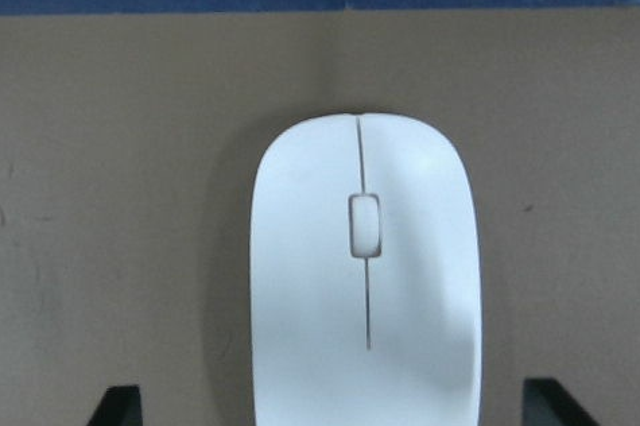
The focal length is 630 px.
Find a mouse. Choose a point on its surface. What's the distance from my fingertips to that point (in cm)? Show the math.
Where the fingertips would meet: at (328, 397), depth ~ 16.0 cm
Mouse: at (367, 308), depth ~ 15.3 cm
Ahead = object depth - fingertip depth = 15.3 - 16.0 = -0.7 cm
Right of the fingertips ~ 0.9 cm
Down from the fingertips ~ -2.5 cm
Straight-line distance = sqrt(ahead**2 + right**2 + down**2) = sqrt((-0.7)**2 + 0.9**2 + (-2.5)**2) = 2.7 cm
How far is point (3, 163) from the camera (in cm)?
17.3
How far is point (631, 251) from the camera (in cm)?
17.5
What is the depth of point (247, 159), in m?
0.17
